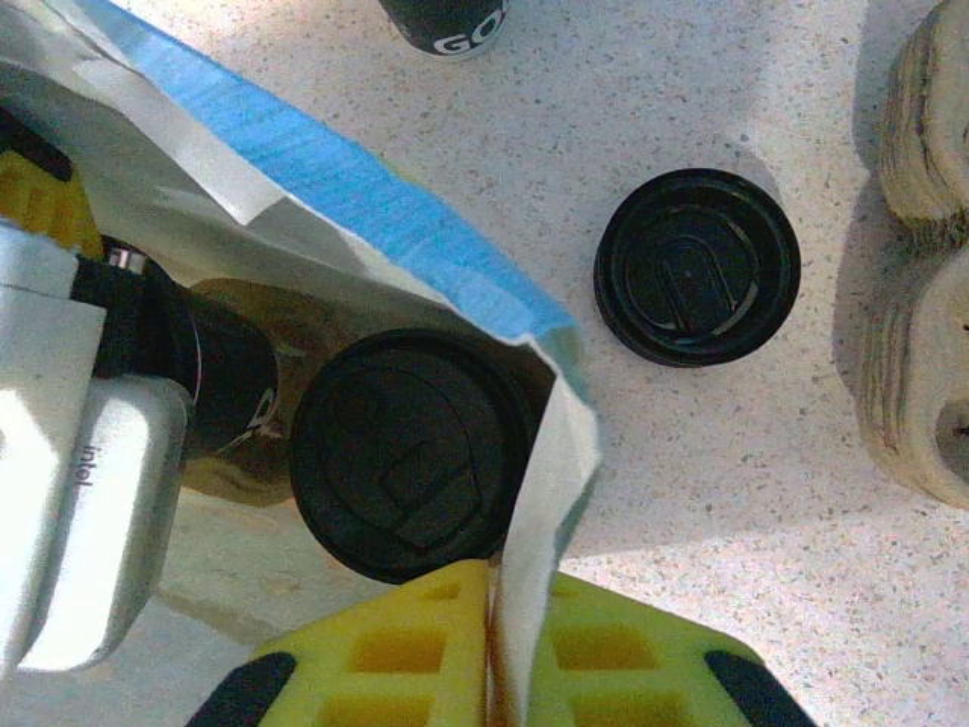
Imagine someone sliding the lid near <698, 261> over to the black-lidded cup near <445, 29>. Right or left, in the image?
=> left
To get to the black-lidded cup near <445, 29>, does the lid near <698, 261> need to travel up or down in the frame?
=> up
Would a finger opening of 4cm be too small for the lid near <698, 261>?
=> yes
